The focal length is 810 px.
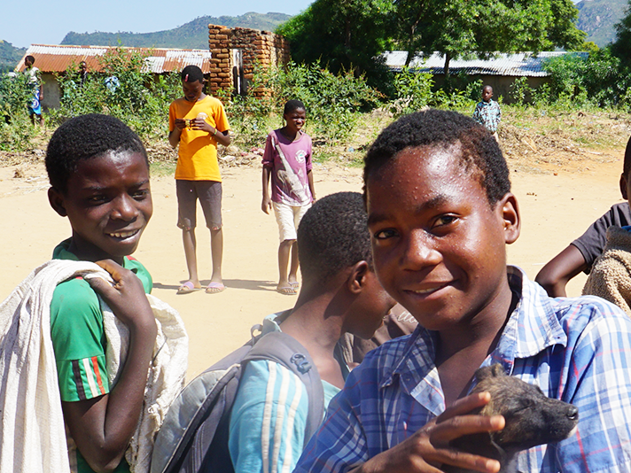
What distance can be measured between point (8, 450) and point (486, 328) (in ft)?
3.94

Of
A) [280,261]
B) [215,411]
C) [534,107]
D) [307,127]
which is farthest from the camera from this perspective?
[534,107]

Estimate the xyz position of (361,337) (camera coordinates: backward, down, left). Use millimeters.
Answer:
(-2069, 260, -121)

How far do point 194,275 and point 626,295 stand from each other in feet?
18.1

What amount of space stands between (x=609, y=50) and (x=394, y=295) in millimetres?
33566

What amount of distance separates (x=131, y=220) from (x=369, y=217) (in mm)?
1117

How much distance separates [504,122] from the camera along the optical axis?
17877mm

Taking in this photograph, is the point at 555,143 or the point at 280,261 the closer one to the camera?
the point at 280,261

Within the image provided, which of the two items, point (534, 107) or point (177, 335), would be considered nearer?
point (177, 335)

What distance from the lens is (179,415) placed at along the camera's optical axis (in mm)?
1876

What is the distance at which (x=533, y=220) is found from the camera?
1055cm

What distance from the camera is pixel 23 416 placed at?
1926mm

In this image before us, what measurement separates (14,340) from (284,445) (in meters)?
0.76

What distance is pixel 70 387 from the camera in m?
1.94

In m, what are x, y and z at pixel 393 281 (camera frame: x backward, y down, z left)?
(-1.28, 0.07, -0.13)

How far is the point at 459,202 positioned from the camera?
1.26 meters

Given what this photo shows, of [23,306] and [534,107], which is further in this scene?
[534,107]

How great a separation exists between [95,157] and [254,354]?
0.88 metres

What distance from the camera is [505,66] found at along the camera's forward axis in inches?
1482

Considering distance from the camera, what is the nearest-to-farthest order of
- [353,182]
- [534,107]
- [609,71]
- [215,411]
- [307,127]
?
[215,411] < [353,182] < [307,127] < [534,107] < [609,71]

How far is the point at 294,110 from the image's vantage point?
7265 mm

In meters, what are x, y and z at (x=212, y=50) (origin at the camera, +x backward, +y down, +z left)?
(-20.85, -4.70, 2.54)

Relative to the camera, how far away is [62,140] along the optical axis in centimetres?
230
